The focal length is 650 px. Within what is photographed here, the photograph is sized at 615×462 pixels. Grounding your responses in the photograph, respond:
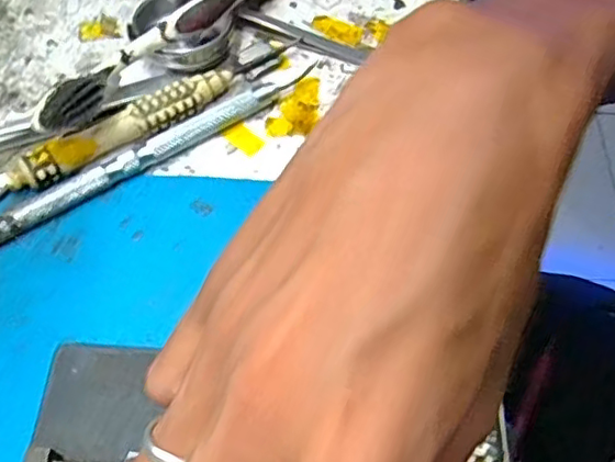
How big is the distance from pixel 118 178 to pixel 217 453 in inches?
5.39

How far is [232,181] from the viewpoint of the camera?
24.7 centimetres

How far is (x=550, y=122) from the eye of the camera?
13.7cm

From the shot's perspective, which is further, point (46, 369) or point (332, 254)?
point (46, 369)

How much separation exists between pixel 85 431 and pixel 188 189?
0.09 m

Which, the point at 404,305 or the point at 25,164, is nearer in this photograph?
the point at 404,305

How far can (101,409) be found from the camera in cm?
19.8

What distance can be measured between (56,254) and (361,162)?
0.14 meters

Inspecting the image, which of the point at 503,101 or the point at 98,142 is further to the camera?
the point at 98,142

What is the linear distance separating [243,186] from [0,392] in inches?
4.24

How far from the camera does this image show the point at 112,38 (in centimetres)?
28.5

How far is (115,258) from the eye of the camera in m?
0.23

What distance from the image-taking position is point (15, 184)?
0.23 m

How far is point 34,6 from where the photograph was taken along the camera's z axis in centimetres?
29.6

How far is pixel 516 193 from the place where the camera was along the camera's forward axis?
0.13 metres

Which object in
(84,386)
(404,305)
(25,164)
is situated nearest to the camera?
(404,305)

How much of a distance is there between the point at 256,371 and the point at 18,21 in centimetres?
23.5

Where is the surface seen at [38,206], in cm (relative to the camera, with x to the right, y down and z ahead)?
(-9.5, -0.9, 22.9)

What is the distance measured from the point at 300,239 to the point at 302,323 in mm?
19

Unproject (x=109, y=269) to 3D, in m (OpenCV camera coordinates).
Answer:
(-0.069, 0.013, 0.227)

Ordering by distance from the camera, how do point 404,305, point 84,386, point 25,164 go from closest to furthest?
point 404,305 < point 84,386 < point 25,164

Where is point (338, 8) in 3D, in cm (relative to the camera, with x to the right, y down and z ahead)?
(1.4, -10.2, 29.6)

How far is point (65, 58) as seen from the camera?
0.28 m
